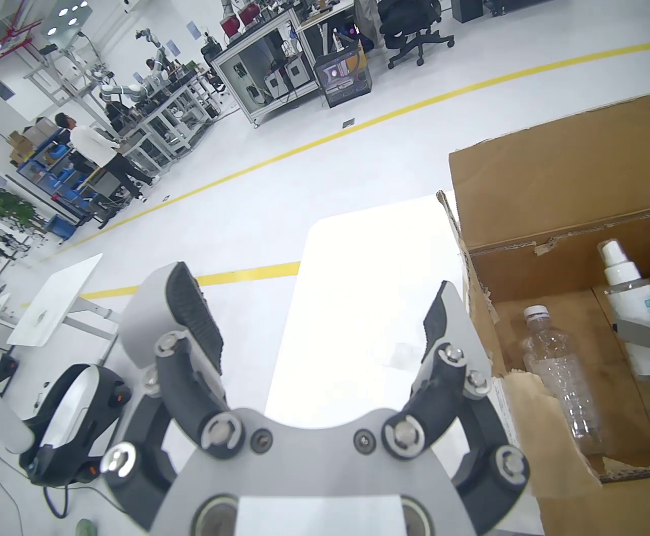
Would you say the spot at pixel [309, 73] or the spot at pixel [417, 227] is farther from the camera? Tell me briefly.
My answer is the spot at pixel [309, 73].

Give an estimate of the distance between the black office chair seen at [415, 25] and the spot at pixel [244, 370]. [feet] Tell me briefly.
Straight line: 10.6 feet.

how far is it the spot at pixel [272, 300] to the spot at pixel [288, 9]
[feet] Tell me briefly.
Close to 9.4 feet.

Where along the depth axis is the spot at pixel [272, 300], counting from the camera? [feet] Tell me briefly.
Roughly 4.8 feet.

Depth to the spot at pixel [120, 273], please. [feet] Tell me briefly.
8.8 feet or so.

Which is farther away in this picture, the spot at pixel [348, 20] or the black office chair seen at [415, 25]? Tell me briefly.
Looks like the spot at pixel [348, 20].

